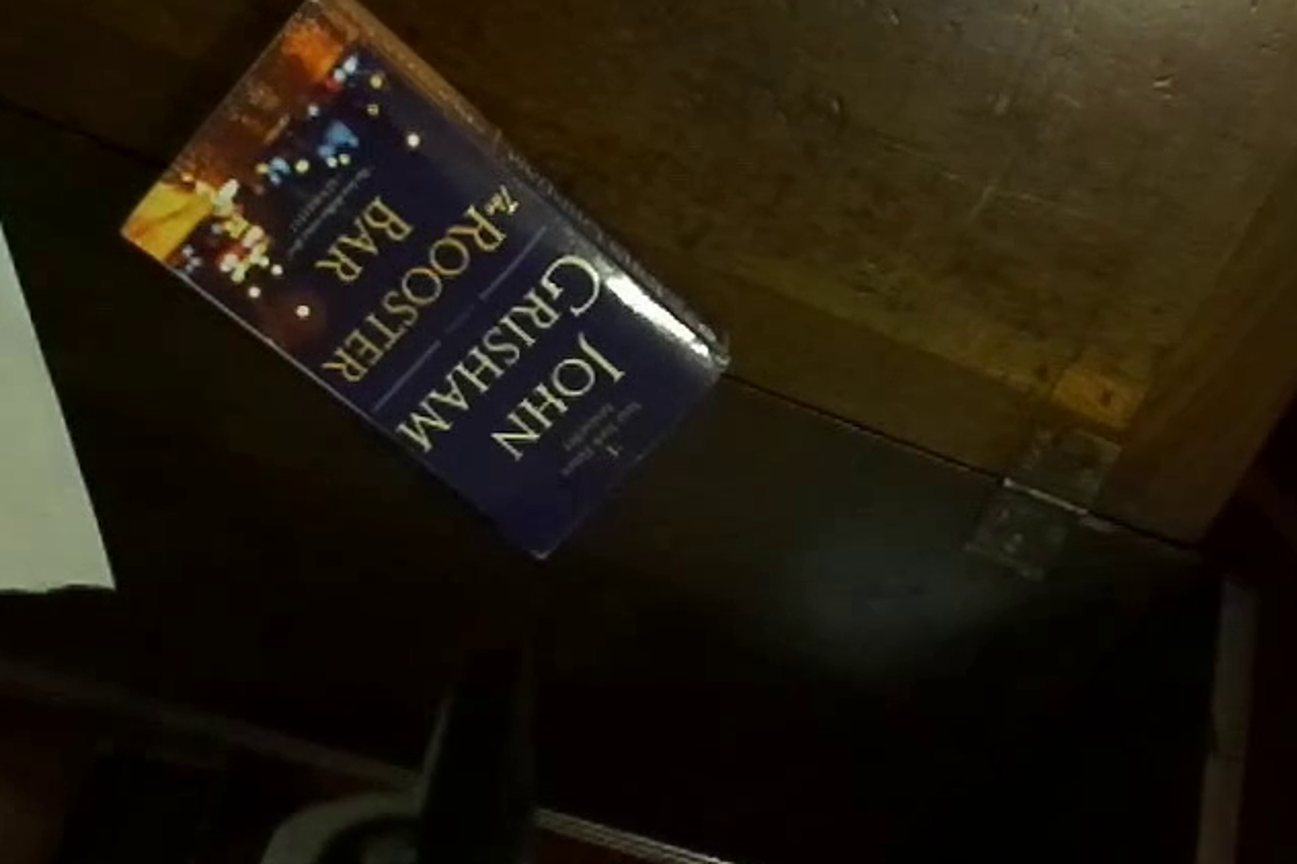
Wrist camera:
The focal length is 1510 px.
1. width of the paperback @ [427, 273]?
0.109 m
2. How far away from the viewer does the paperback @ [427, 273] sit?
0.527 m
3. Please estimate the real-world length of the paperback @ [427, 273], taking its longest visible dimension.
0.193 m
